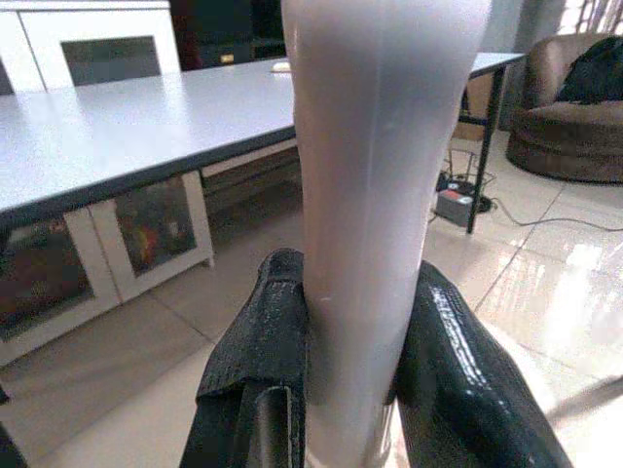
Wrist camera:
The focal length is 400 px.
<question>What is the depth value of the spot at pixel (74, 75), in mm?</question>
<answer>That's 983 mm.</answer>
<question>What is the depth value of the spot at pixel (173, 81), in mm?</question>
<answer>That's 960 mm.</answer>
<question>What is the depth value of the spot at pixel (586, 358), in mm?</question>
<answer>That's 986 mm.</answer>
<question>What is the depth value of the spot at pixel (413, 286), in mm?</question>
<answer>That's 68 mm.</answer>
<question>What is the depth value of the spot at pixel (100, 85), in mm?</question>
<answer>That's 940 mm.</answer>
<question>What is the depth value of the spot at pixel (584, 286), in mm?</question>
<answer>That's 1224 mm.</answer>
